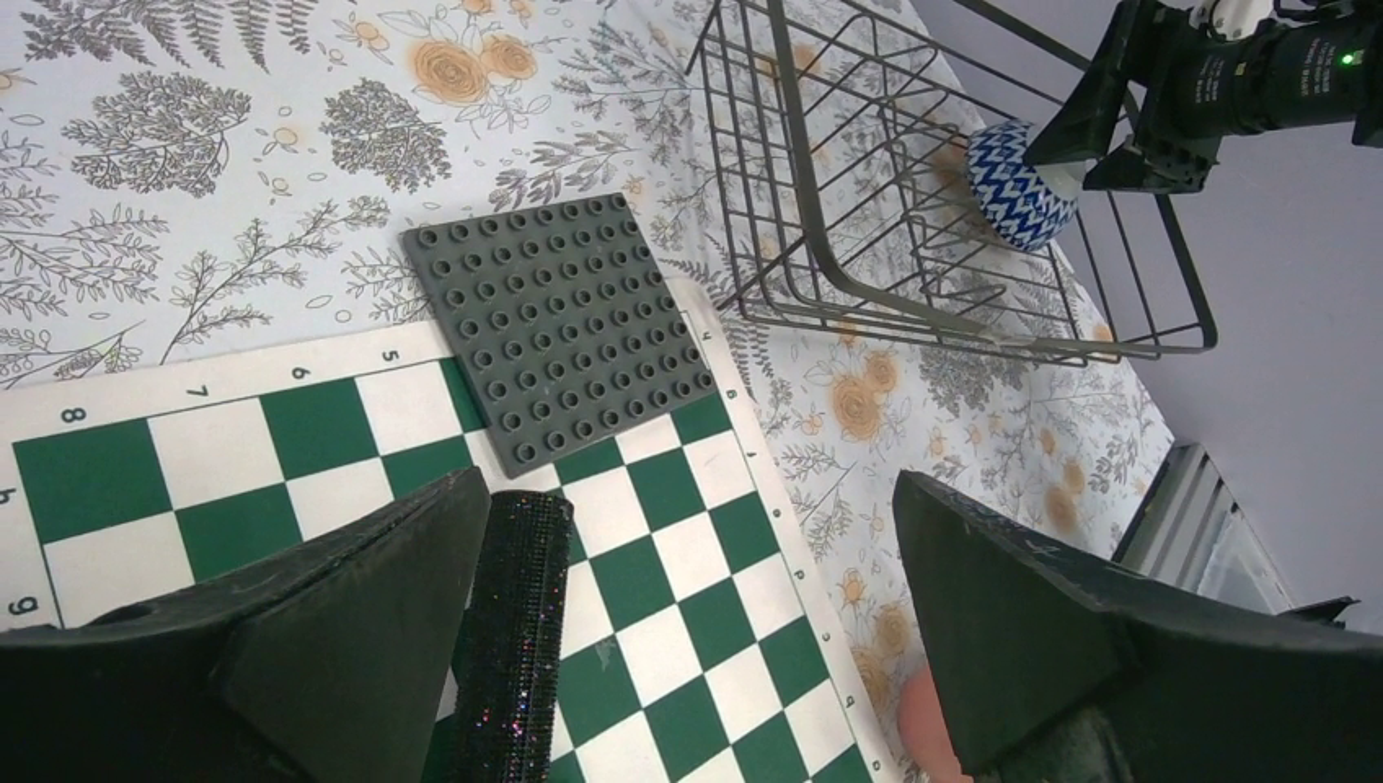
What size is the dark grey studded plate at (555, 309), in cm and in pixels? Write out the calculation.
Physical size: about 12.6 cm
Edges: (511, 212), (613, 433)
Apparent size = sqrt((613 - 511)^2 + (433 - 212)^2) = 243 px
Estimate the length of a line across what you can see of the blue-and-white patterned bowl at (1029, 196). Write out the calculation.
Physical size: about 10.8 cm
Edges: (974, 134), (1065, 225)
Apparent size = sqrt((1065 - 974)^2 + (225 - 134)^2) = 129 px
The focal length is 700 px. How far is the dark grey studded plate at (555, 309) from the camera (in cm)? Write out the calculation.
Distance = focal length * physical size / apparent size = 700 * 12.6 / 243 = 36.3 cm
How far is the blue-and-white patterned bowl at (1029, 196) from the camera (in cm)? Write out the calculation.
Distance = focal length * physical size / apparent size = 700 * 10.8 / 129 = 58.6 cm
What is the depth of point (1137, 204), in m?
0.652
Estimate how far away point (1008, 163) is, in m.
0.562
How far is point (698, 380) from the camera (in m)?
0.386
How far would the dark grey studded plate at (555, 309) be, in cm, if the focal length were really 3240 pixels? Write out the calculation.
Distance = focal length * physical size / apparent size = 3240 * 12.6 / 243 = 168.0 cm
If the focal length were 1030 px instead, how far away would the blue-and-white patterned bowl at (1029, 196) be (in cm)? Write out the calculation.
Distance = focal length * physical size / apparent size = 1030 * 10.8 / 129 = 86.2 cm
